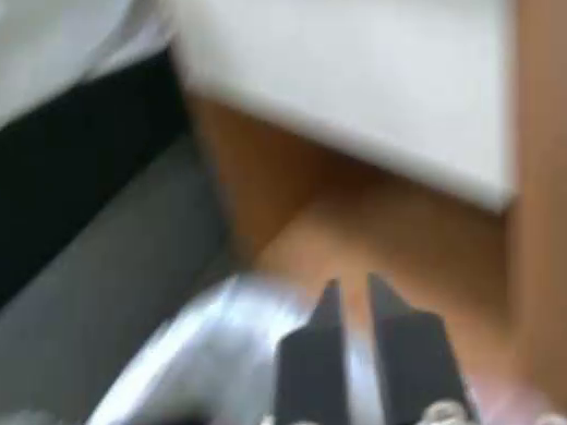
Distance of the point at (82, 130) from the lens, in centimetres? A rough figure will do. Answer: 57 centimetres
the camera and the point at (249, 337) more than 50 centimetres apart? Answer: No
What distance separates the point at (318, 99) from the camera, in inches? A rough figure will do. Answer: 16 inches
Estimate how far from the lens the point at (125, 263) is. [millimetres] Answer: 653 millimetres
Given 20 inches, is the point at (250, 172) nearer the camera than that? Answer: No
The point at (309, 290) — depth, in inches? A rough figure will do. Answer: 26 inches
